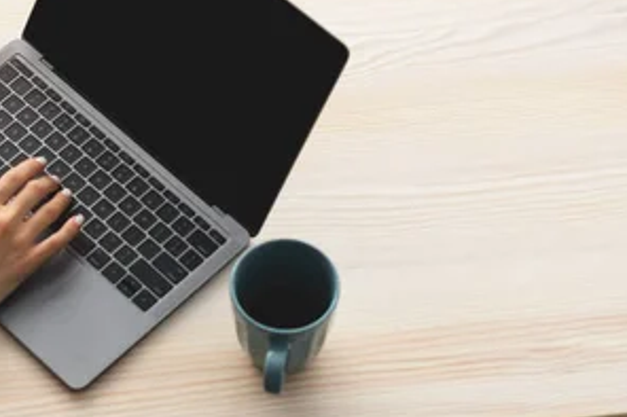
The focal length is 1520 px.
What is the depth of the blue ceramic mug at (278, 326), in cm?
115.9
